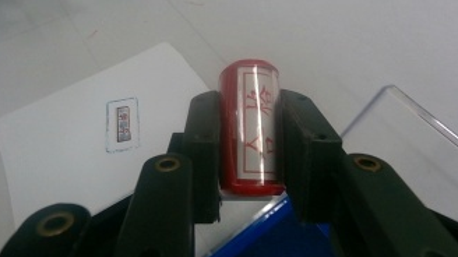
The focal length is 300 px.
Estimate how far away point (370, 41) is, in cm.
27.7
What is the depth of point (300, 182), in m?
0.08
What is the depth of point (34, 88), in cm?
24.6
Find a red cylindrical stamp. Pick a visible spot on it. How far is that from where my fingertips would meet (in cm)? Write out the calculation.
Where the fingertips would meet: pixel (245, 116), depth ≈ 11.2 cm
Red cylindrical stamp: pixel (249, 126), depth ≈ 9.2 cm
Ahead = object depth - fingertip depth = 9.2 - 11.2 = -2.0 cm
Right of the fingertips ≈ 0.0 cm
Down from the fingertips ≈ 0.2 cm
Straight-line distance = √(ahead² + right² + down²) = √((-2.0)² + 0.0² + 0.2²) = 2.0 cm
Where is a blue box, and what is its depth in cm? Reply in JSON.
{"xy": [261, 239], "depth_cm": 17.0}
